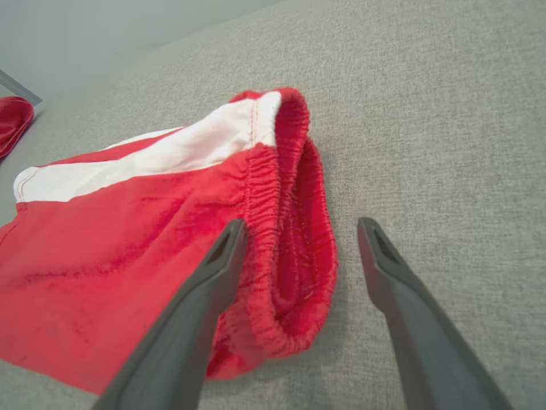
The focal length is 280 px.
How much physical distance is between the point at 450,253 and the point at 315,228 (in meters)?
0.06

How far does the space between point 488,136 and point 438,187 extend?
0.03 metres

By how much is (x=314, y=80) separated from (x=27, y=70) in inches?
34.54

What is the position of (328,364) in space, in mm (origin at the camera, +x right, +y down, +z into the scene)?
(22, 62, 107)

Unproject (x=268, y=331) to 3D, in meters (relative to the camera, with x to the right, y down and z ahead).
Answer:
(-0.001, 0.044, 0.097)

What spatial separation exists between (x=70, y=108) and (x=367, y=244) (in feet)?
1.32

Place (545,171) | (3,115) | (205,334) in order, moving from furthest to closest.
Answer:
(3,115), (545,171), (205,334)

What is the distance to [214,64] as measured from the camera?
243 millimetres

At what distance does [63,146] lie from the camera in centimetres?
29.5

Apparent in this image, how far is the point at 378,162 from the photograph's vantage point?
131mm

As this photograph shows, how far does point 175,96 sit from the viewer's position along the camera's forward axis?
0.24 metres

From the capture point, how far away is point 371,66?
16.1 cm

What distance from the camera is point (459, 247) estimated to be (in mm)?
103

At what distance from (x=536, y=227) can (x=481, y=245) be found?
0.066ft

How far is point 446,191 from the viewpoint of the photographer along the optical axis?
0.11 metres

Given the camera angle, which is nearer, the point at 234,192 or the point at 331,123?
the point at 234,192

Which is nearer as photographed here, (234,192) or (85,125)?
(234,192)

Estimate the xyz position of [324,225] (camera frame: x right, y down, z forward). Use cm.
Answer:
(2.3, 0.9, 12.5)

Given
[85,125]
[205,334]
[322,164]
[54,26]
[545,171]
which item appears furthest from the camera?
[54,26]

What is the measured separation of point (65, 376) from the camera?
0.501ft

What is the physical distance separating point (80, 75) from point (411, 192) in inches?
33.92

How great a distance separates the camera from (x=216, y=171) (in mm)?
134

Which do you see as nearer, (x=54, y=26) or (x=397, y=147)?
(x=397, y=147)
